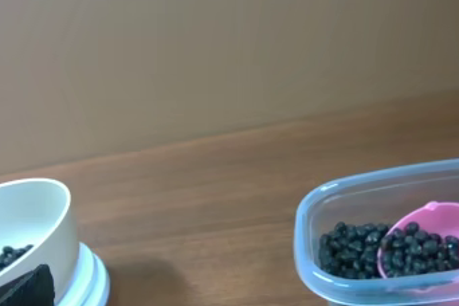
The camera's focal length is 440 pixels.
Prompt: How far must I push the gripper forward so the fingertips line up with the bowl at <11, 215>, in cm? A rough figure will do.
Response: 26 cm

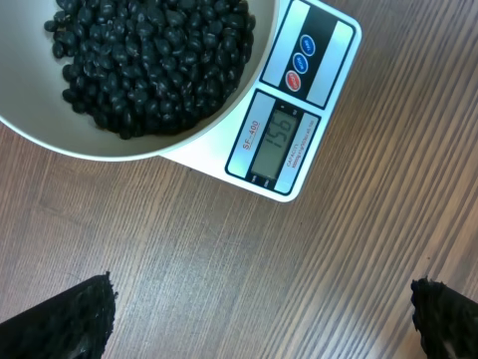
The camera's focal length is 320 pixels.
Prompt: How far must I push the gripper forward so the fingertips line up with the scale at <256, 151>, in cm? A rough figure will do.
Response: 16 cm

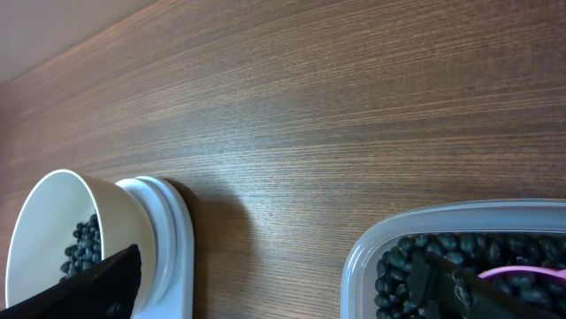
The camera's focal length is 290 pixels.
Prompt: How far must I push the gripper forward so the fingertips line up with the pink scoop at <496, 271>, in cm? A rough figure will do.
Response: 4 cm

